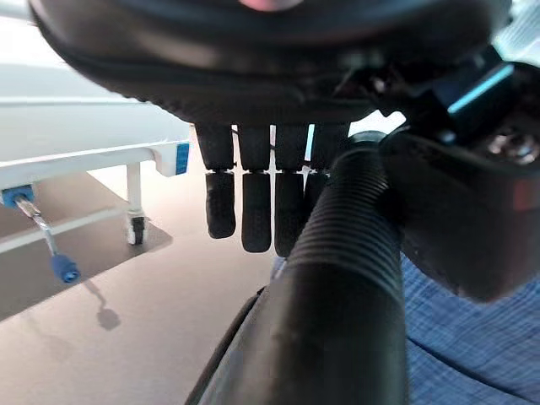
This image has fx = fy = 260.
How far is the point at (x=329, y=57) from me, looking through this camera? A rough figure will do. Answer in a sentence.
That's 52 mm.
Range to the point at (x=300, y=90)? A rough figure will do. Answer in a sentence.
I'd say 63 mm.
How far back from the lens is the point at (x=464, y=28)? A rough figure will do. Answer in a sentence.
It's 44 mm away.
From where this photo was taken, how far away is the point at (x=325, y=211)? A rough figure will do. Tell me briefly.
Roughly 74 mm.
depth check: the point at (x=265, y=232) vs the point at (x=117, y=61), which is farther
Tell me briefly.
Probably the point at (x=265, y=232).
Less than 50 mm between the lens and the point at (x=371, y=102)? True or false?
false
